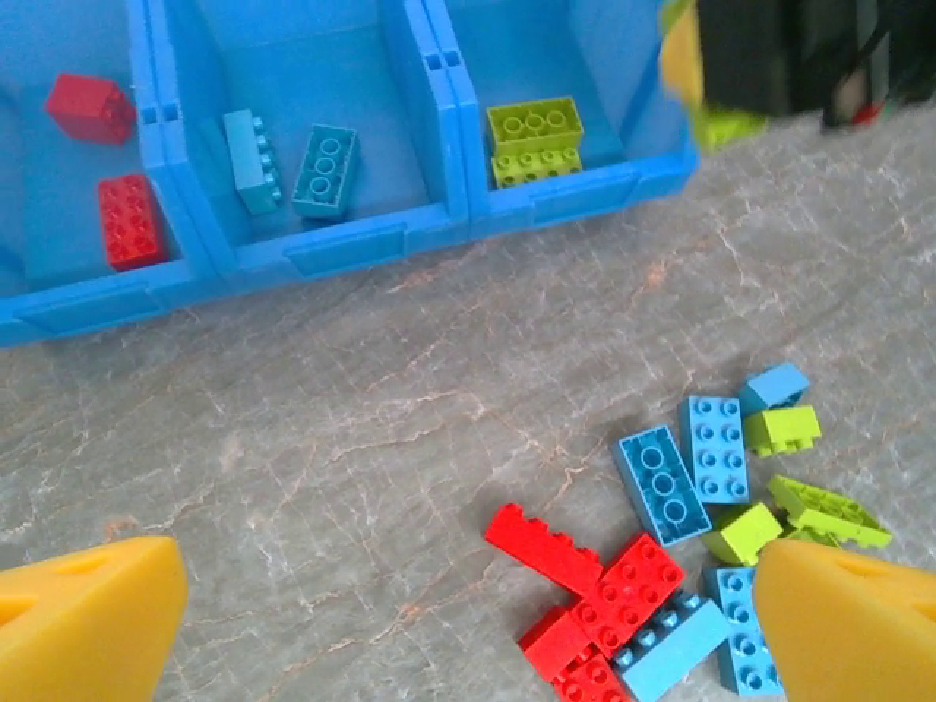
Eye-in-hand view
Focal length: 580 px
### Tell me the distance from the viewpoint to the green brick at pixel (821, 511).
Approximately 0.324 m.

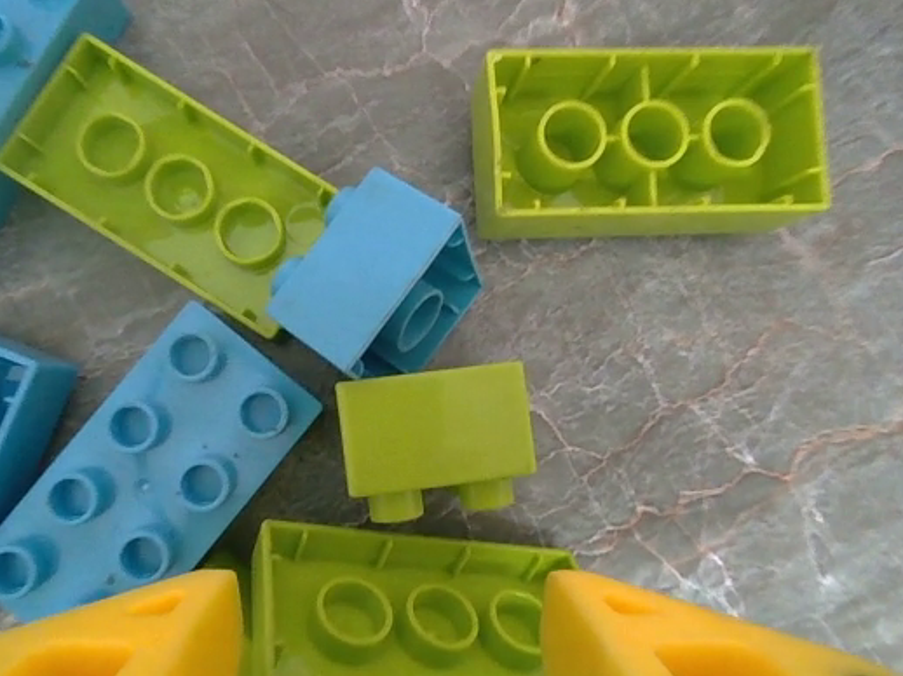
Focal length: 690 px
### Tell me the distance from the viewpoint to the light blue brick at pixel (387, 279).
Approximately 0.113 m.

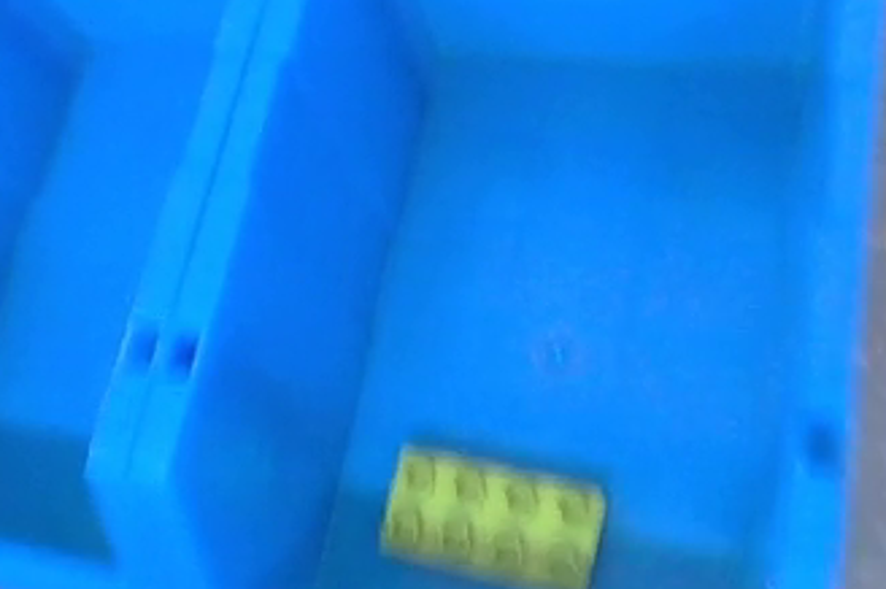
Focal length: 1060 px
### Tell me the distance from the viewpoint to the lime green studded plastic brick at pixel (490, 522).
Approximately 0.318 m.

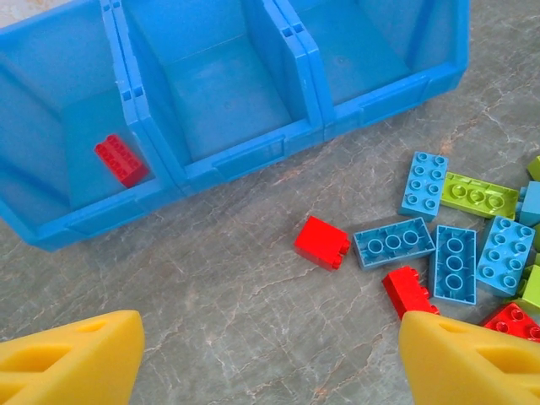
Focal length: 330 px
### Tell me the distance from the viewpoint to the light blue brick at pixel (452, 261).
Approximately 0.283 m.

